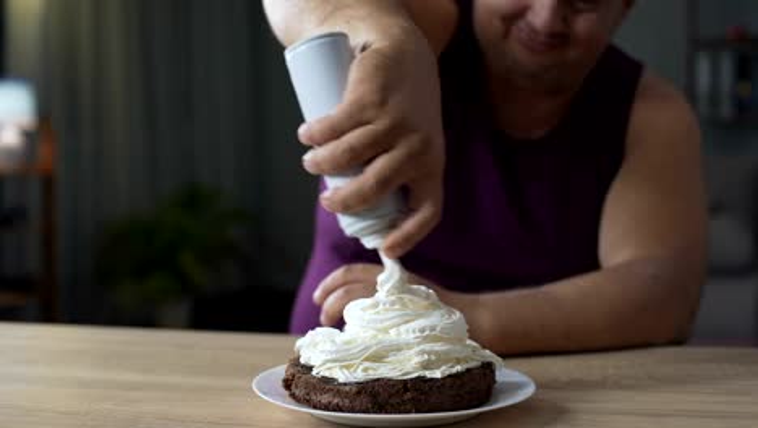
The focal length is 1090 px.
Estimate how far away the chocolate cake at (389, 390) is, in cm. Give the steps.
Opposite edges: (282, 385), (493, 389)
Physical span ≈ 14.3 cm
Span in pixels = √((493 - 282)² + (389 - 385)²) = 211 px
Depth = focal length · physical span / span in pixels = 1090 · 14.3 / 211 = 73.9 cm
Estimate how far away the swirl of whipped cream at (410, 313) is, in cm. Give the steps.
Opposite edges: (298, 358), (499, 358)
Physical span ≈ 14.6 cm
Span in pixels = 499 - 298 = 201 px
Depth = focal length · physical span / span in pixels = 1090 · 14.6 / 201 = 79.2 cm
